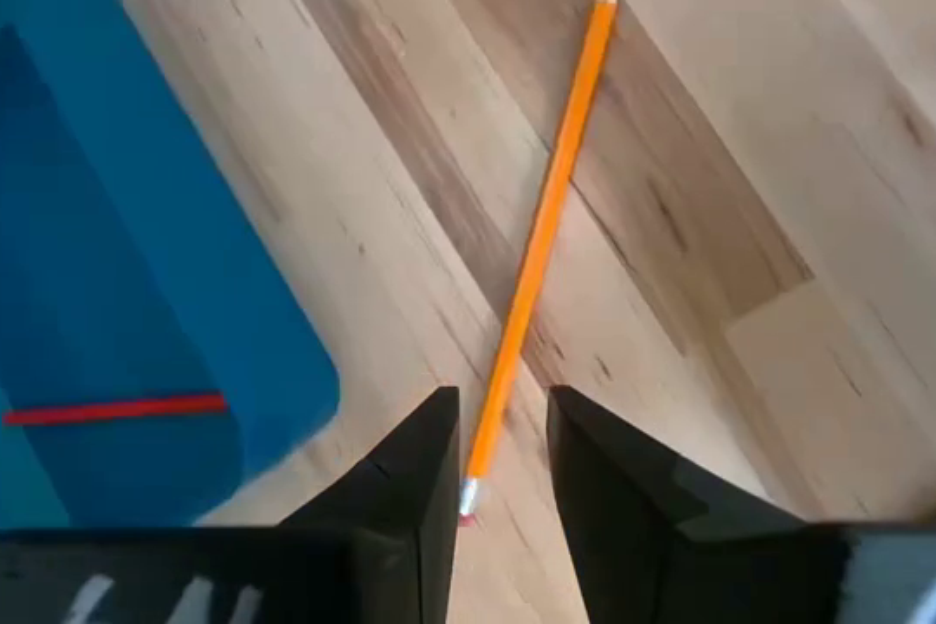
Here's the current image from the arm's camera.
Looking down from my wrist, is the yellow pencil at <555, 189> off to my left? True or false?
False
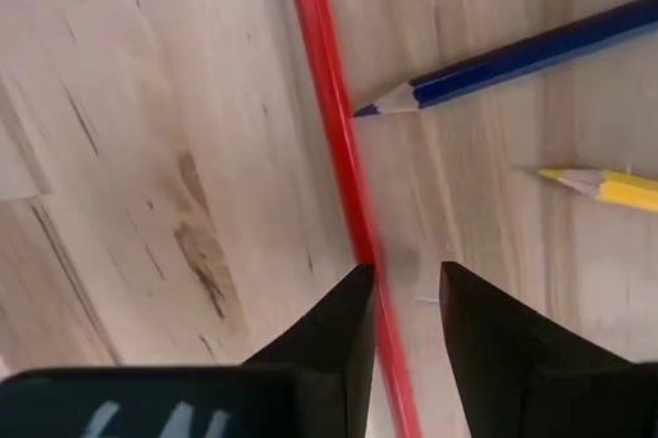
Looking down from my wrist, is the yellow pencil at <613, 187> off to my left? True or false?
False
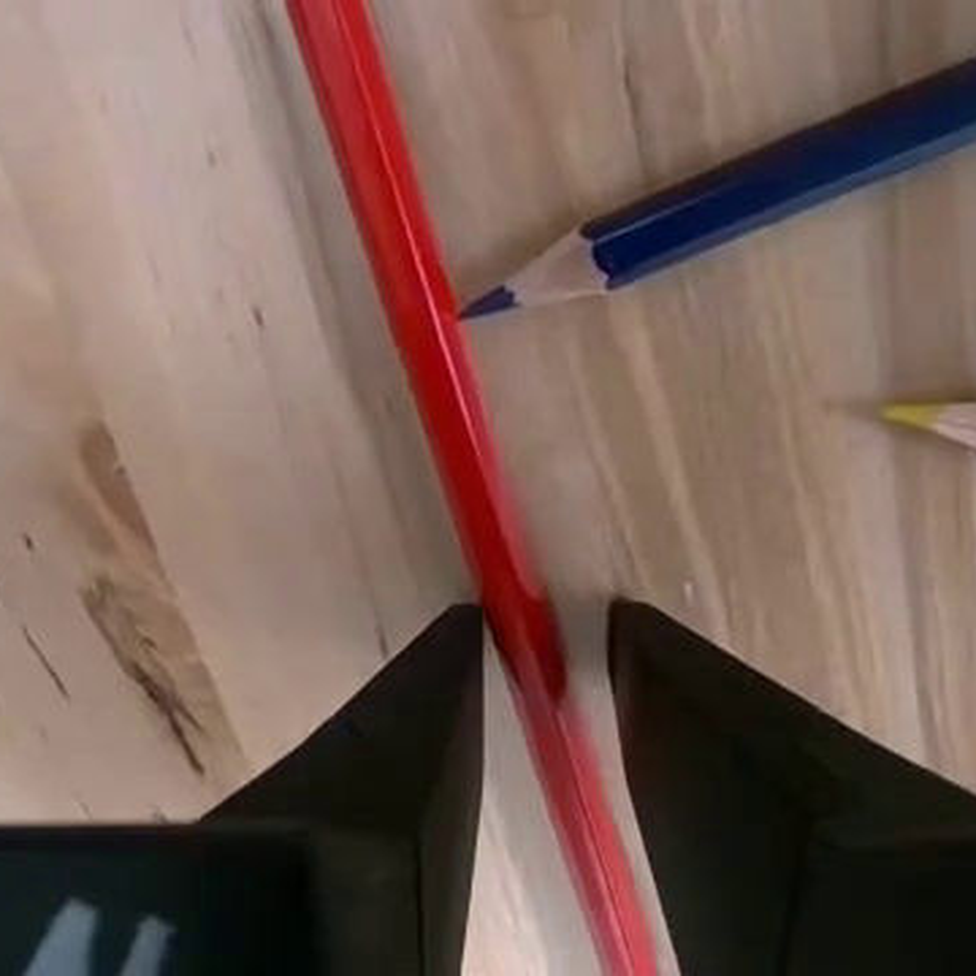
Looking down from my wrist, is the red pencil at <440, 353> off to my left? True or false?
True
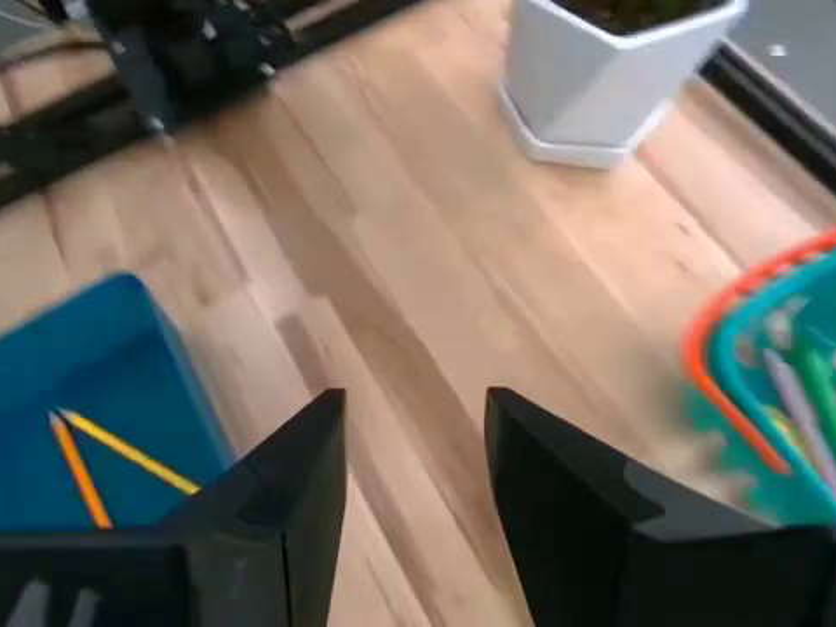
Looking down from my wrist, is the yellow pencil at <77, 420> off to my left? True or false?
True
